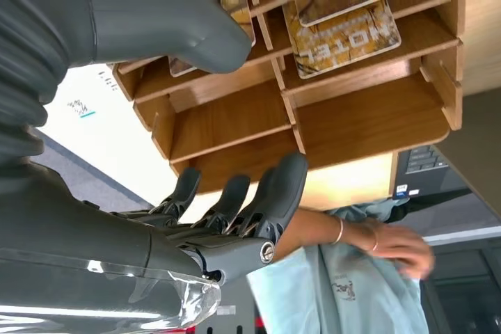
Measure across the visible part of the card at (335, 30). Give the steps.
Physical span ≈ 5.5 cm
Edge pixels: (291, 42), (392, 16)
Span in the image = √((392 − 291)² + (42 − 16)²) = 104 px
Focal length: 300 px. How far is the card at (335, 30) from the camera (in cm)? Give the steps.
Depth = focal length × physical span ÷ span in the image = 300 × 5.5 ÷ 104 = 15.9 cm
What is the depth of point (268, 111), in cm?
22.2
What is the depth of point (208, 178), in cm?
24.4
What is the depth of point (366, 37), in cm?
16.3
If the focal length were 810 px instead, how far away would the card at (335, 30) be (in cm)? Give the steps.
Depth = focal length × physical span ÷ span in the image = 810 × 5.5 ÷ 104 = 42.8 cm
